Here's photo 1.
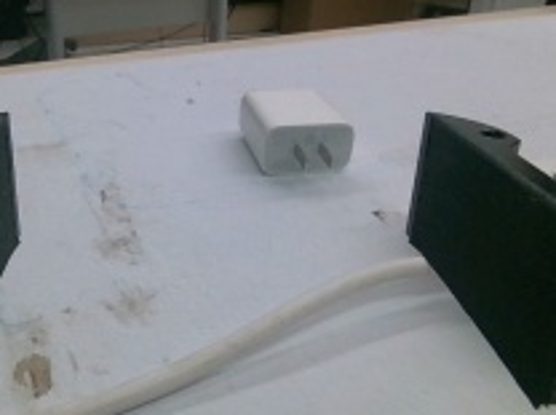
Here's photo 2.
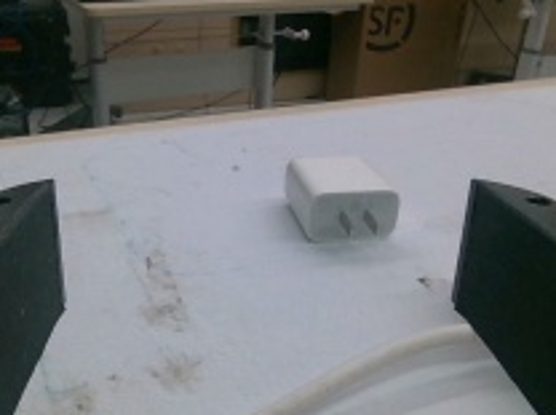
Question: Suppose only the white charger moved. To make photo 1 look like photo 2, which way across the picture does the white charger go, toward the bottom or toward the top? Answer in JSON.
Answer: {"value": "toward the bottom"}

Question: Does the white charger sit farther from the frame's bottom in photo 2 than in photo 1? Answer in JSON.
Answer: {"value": "no"}

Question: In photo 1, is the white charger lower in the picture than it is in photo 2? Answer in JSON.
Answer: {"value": "no"}

